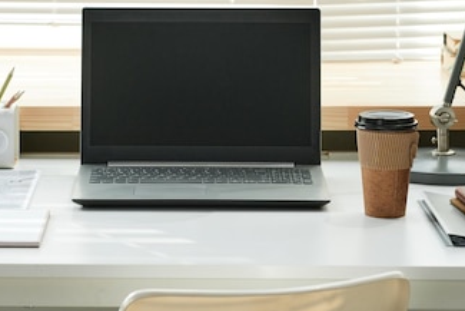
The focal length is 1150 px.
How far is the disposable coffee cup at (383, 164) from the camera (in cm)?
178.5
